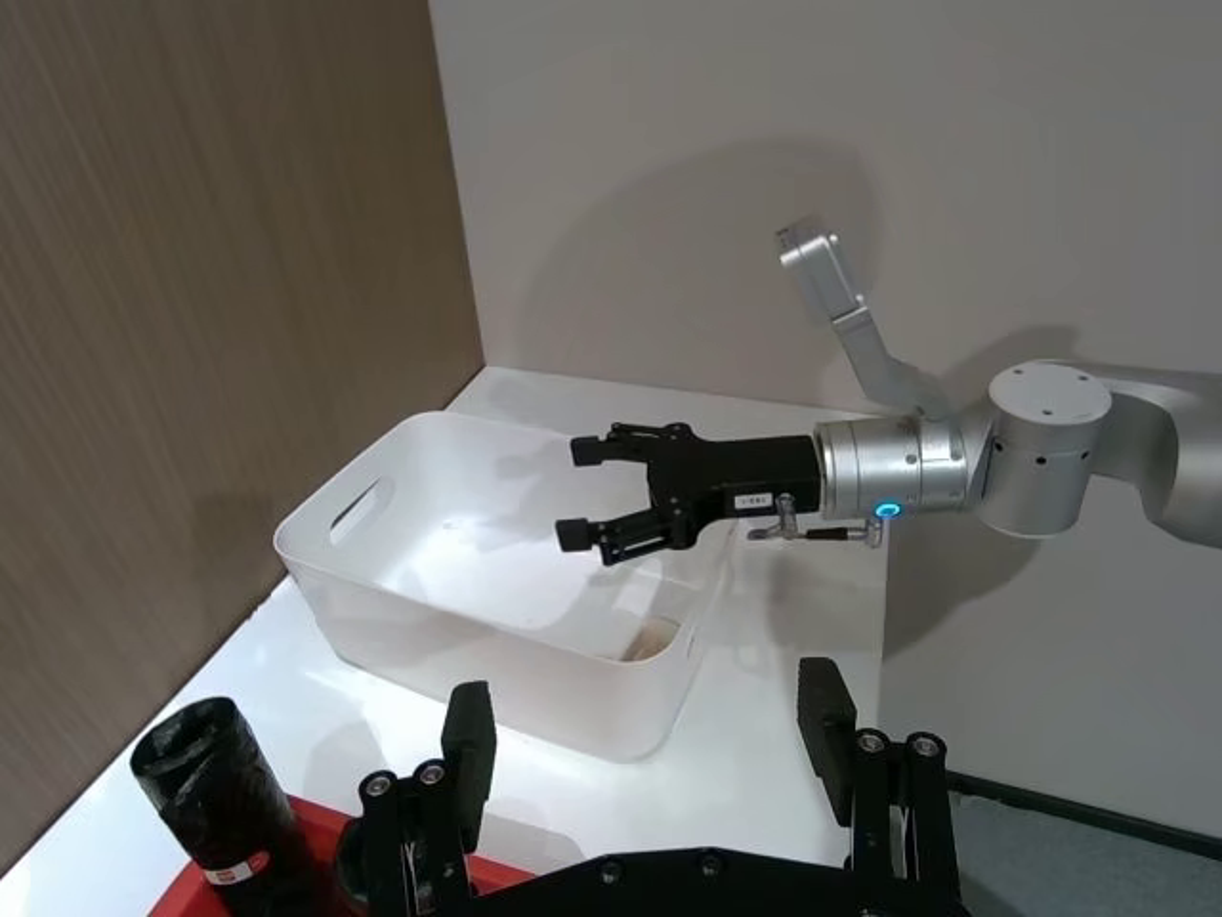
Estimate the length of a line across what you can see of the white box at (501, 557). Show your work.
Actual size ≈ 20.6 cm
Edge pixels: (455, 683), (549, 432)
Size in the image = √((549 − 455)² + (683 − 432)²) = 268 px
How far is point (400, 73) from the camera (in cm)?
69.6
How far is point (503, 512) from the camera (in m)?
0.68
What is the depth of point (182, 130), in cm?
49.2
